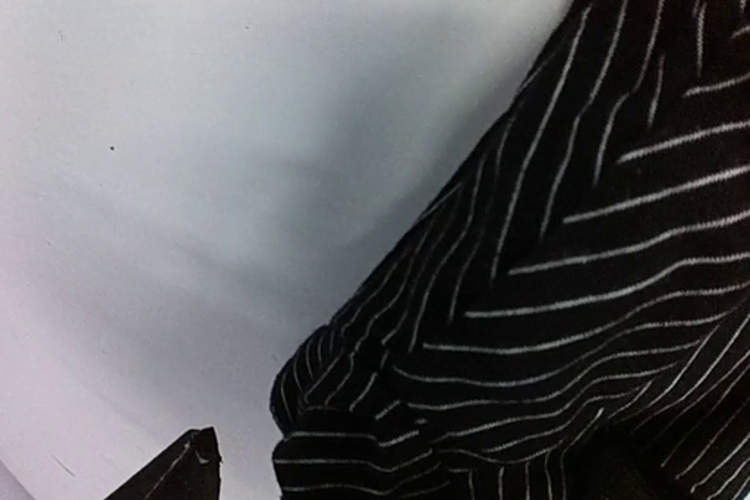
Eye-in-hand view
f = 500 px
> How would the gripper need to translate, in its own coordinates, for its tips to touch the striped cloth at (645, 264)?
right by 1.2 inches; up by 2.2 inches; back by 0.5 inches
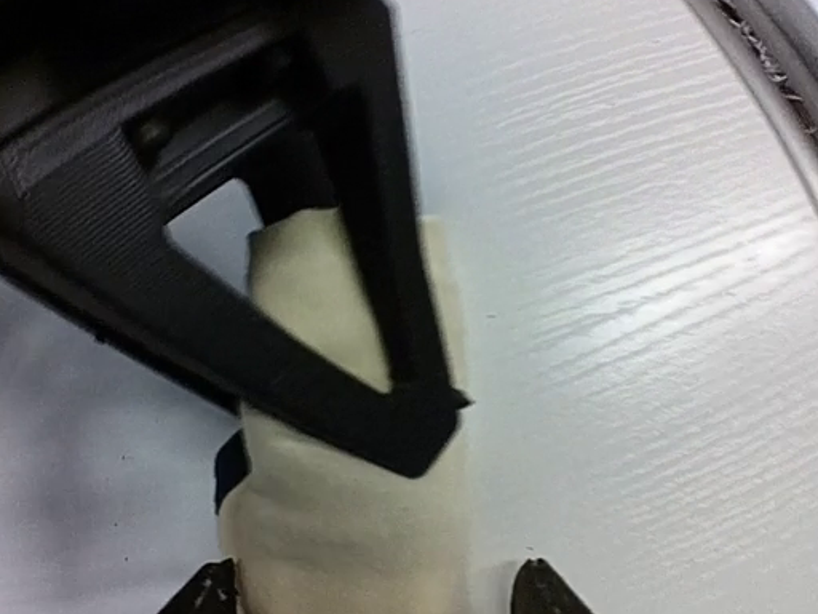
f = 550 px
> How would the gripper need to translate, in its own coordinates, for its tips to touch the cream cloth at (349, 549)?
left by 0.2 inches; up by 0.6 inches; back by 0.1 inches
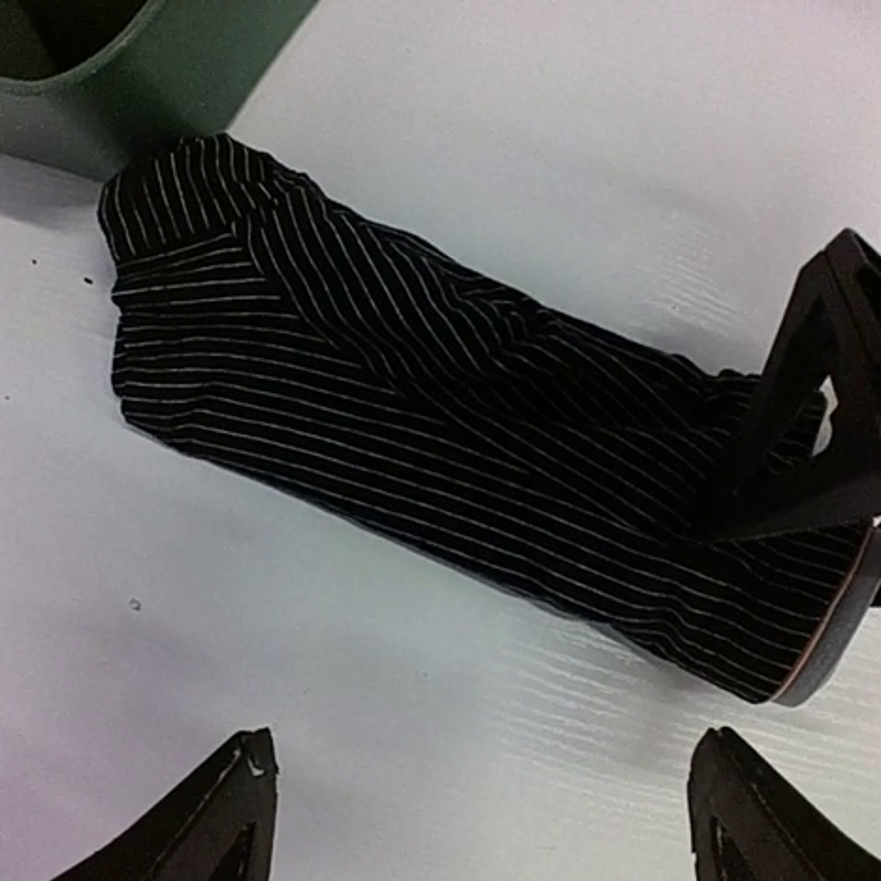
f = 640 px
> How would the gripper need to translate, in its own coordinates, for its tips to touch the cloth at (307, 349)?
left by 2.1 inches; up by 1.2 inches; forward by 4.9 inches
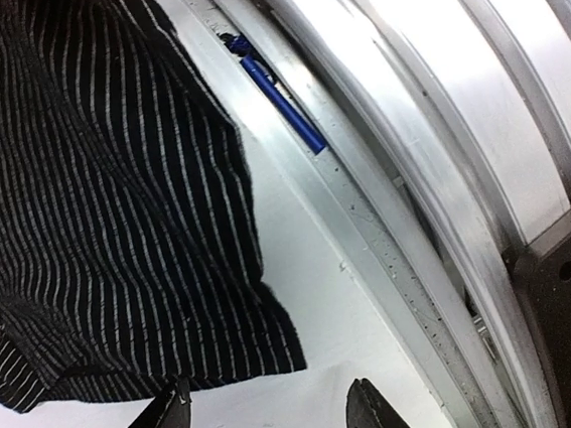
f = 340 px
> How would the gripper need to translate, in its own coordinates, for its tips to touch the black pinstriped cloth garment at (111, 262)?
left by 2.3 inches; up by 1.0 inches; forward by 1.4 inches
